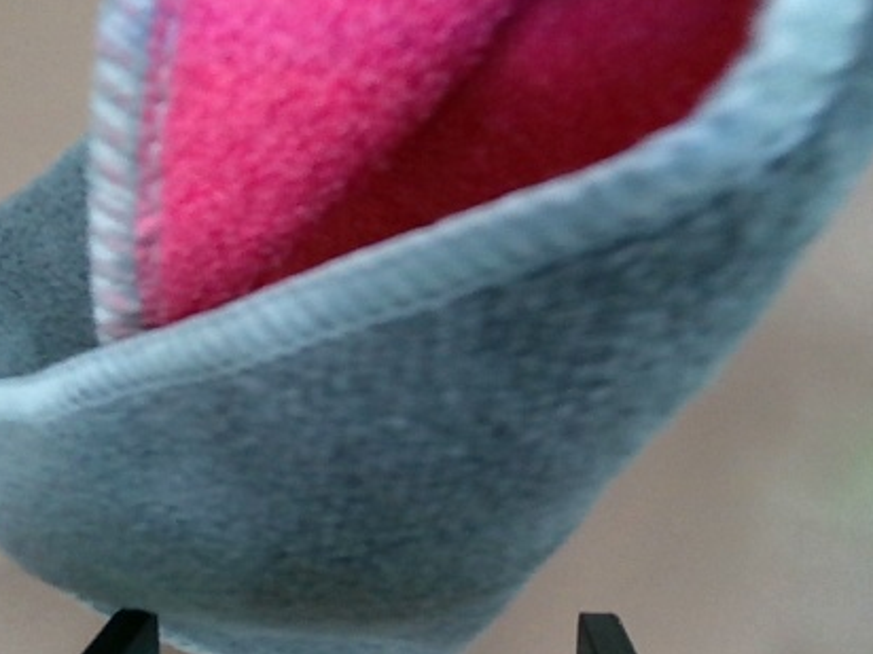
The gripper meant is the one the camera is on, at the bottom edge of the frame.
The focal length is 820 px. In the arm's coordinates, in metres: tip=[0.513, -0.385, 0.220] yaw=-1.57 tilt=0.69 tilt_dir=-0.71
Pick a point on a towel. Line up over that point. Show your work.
Towel: pixel (437, 384)
Spot straight below the gripper: (370, 638)
Error right in the image ~ -0.033 m (measured parallel to the ground, though from here the point appears right of the landing spot)
Error up in the image ~ 0.020 m
Image right, in the arm's axes = (cos(yaw), sin(yaw)) = (cos(-1.57), sin(-1.57)) = (0.001, -1.000)
Image up, in the arm's axes = (-sin(yaw), cos(yaw)) = (1.000, 0.001)
Move = error right * image right + error up * image up = -0.033 * (0.001, -1.000) + 0.020 * (1.000, 0.001) = (0.020, 0.033) m
Goal = tip + move = (0.513, -0.385) + (0.020, 0.033) = (0.533, -0.352) m
Distance to move = sqrt(0.020**2 + 0.033**2) = 0.039 m
Lined up before the move (within 0.02 m)? 0.039 >= 0.02, so no
